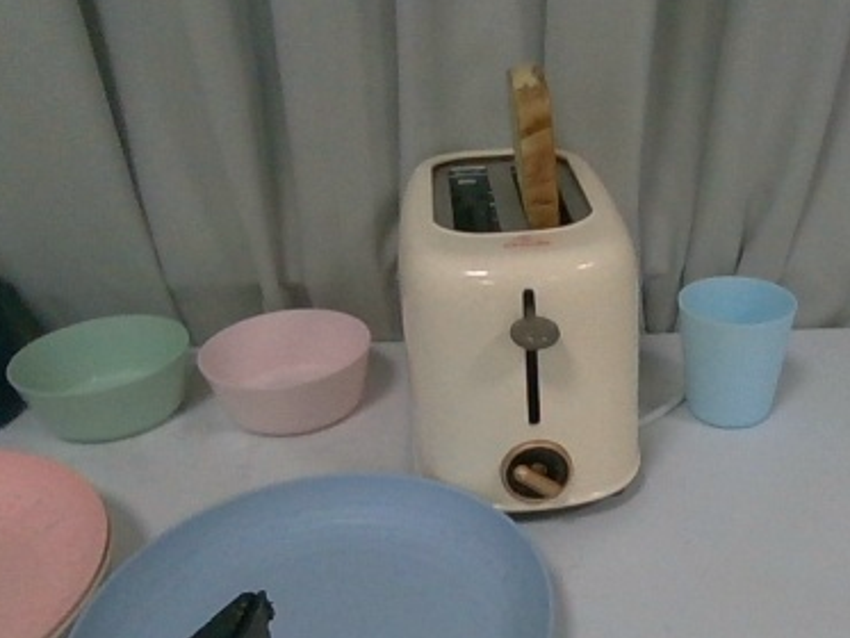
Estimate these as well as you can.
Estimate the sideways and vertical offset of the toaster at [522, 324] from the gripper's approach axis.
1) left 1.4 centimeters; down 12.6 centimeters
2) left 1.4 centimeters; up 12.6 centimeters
1
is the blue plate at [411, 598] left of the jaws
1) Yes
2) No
1
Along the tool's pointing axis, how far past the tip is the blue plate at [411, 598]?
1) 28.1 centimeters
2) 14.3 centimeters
1
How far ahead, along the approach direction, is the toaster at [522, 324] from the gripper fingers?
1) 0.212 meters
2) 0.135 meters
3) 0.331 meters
3
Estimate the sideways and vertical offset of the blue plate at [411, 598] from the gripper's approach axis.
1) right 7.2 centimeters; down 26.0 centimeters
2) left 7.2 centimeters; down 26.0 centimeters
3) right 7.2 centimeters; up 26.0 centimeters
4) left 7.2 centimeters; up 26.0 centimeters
2
